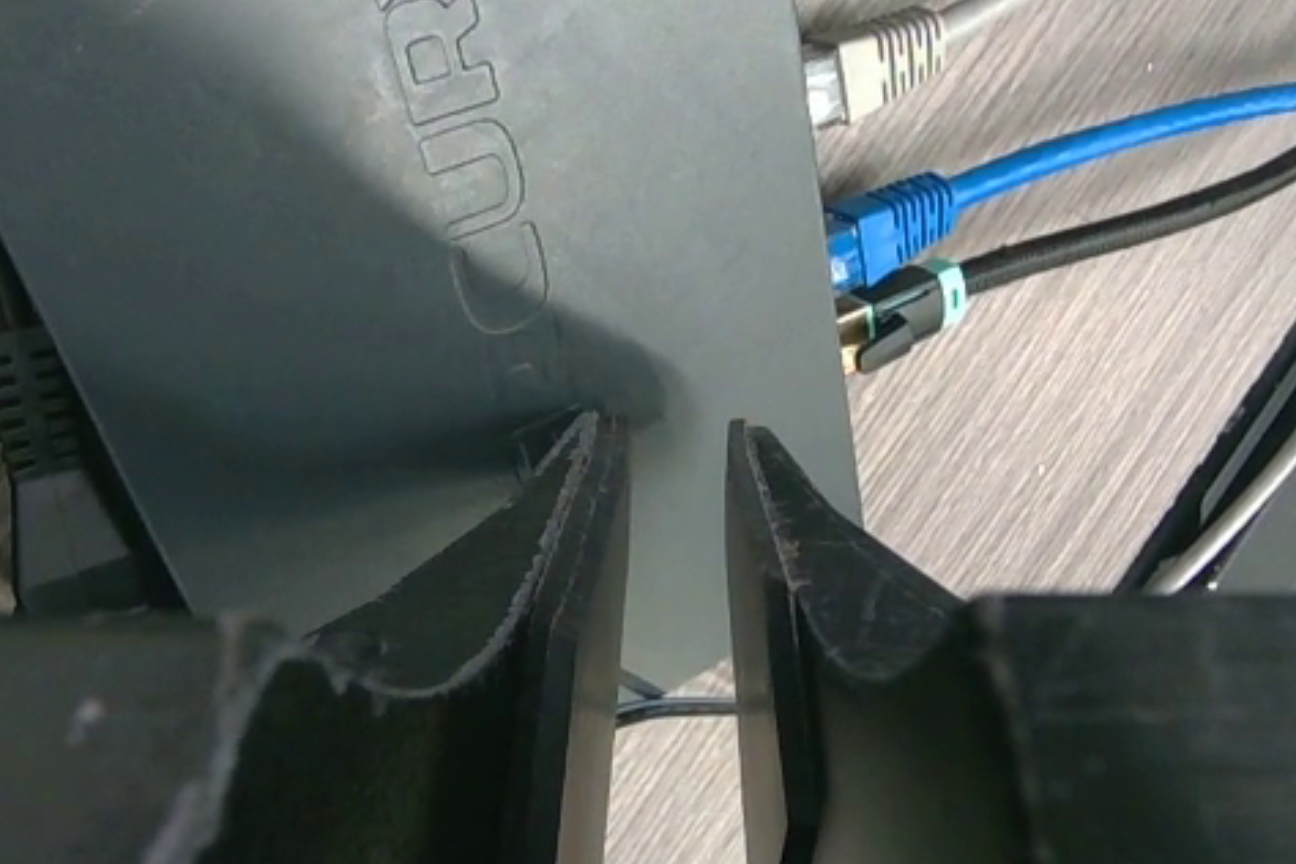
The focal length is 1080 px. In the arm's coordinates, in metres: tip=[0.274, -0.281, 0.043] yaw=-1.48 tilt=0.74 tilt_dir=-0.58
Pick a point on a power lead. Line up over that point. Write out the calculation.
Power lead: at (75, 567)
Spot straight below the gripper: (655, 427)
Offset right in the image: about -0.074 m
Offset up in the image: about -0.002 m
Image right, in the arm's axes = (cos(yaw), sin(yaw)) = (cos(-1.48), sin(-1.48)) = (0.091, -0.996)
Image up, in the arm's axes = (-sin(yaw), cos(yaw)) = (0.996, 0.091)
Move = offset right * image right + offset up * image up = -0.074 * (0.091, -0.996) + (-0.002) * (0.996, 0.091) = (-0.009, 0.074) m
Goal = tip + move = (0.274, -0.281) + (-0.009, 0.074) = (0.265, -0.207) m
Distance to move = sqrt((-0.009)^2 + 0.074^2) = 0.075 m
Lined up before moving (within 0.02 m)? 0.075 >= 0.02, so no
